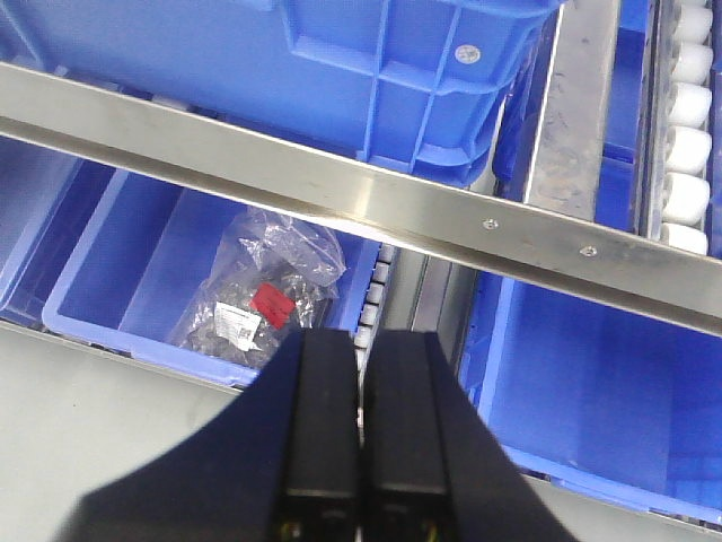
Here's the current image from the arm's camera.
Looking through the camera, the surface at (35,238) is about 28 in away.
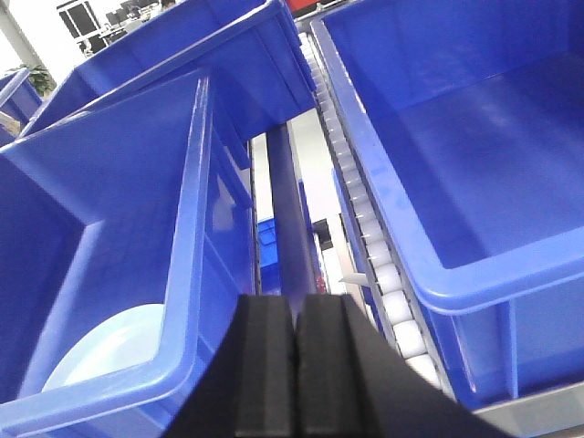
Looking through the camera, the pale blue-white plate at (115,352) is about 18 in away.
